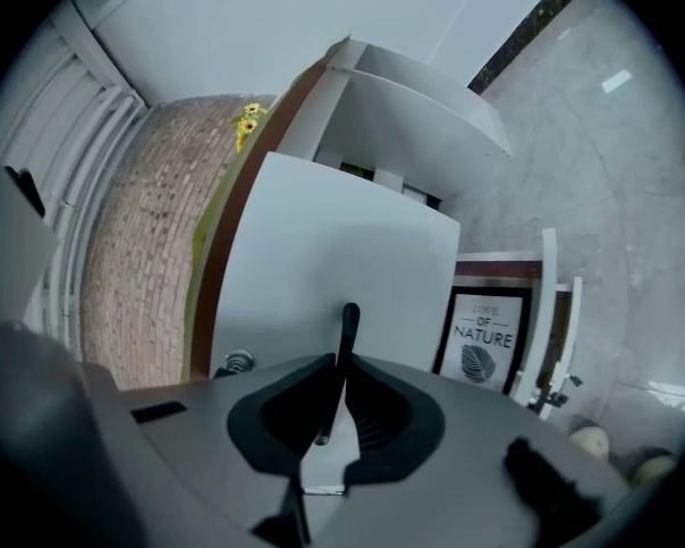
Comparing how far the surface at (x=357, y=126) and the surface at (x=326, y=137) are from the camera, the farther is the surface at (x=326, y=137).
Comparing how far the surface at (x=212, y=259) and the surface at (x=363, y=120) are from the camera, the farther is the surface at (x=363, y=120).
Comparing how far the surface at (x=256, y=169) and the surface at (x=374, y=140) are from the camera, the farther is the surface at (x=374, y=140).
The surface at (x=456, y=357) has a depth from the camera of 10.5 inches.
